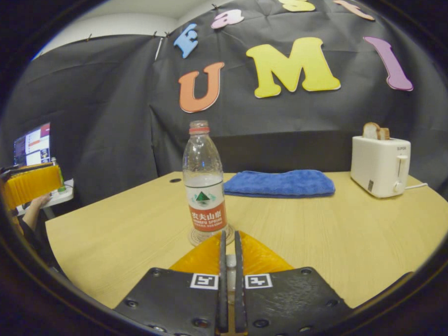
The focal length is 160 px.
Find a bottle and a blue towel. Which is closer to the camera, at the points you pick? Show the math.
Bottle: at (202, 171), depth ≈ 22.7 cm
Blue towel: at (299, 184), depth ≈ 46.8 cm
Compare the depths: 22.7 < 46.8
Answer: bottle
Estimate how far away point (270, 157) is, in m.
0.714
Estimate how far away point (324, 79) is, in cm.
44.9
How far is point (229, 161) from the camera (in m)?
0.840
